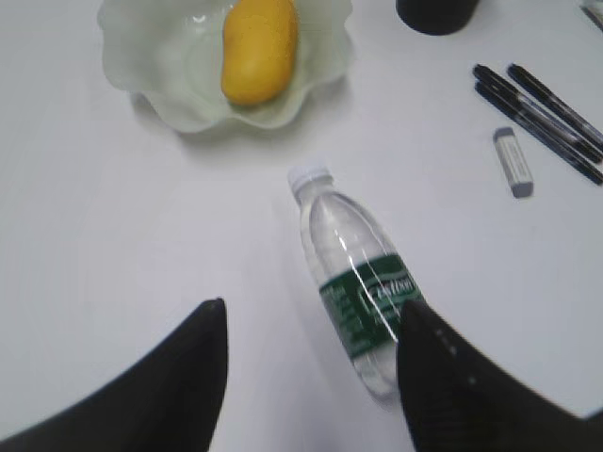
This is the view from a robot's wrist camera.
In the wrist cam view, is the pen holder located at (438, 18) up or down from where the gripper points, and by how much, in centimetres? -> up by 9cm
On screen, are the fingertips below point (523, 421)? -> no
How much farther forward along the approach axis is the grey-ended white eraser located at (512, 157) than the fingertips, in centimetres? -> approximately 27cm
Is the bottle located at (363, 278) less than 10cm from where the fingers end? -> no
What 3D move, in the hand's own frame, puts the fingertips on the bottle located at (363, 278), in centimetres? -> right by 4cm / down by 7cm / forward by 16cm
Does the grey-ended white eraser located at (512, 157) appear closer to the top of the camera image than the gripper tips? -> yes
